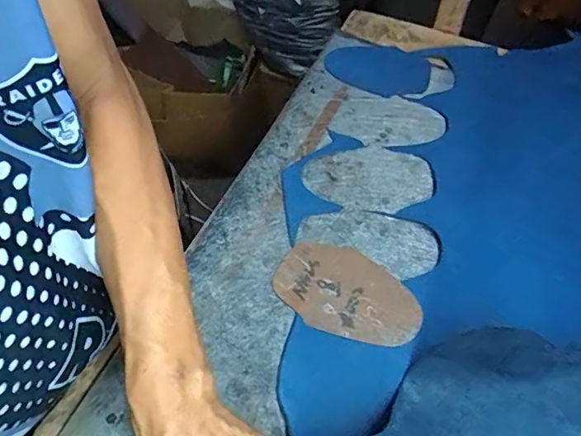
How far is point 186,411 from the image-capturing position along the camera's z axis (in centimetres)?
30.1

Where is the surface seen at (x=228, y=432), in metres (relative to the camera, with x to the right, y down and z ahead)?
(-0.041, 0.140, 0.308)

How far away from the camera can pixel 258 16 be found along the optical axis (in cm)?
146.6

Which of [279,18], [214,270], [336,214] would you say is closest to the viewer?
[214,270]

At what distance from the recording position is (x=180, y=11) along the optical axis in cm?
171.7

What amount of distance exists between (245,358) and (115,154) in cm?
20.8

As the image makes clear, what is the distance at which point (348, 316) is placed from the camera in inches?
17.02

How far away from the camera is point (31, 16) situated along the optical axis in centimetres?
20.8

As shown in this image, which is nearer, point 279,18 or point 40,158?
point 40,158

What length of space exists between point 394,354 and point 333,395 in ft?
0.213

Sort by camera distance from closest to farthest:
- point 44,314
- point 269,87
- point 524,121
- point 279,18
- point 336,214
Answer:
point 44,314
point 336,214
point 524,121
point 279,18
point 269,87

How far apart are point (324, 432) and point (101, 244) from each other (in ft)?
0.734

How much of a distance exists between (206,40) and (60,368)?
158.0cm

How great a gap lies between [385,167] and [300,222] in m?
0.125

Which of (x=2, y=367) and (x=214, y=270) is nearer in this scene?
(x=2, y=367)

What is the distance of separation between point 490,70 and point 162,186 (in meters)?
0.502

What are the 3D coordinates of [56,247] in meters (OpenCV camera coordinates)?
(-0.158, 0.020, 0.317)

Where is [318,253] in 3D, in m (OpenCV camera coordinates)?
(0.028, 0.036, 0.469)

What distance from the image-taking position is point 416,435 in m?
0.341

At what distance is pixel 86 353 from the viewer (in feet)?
1.217

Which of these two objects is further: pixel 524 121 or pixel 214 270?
pixel 524 121

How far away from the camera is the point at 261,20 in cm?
146.3

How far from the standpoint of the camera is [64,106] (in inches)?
9.60
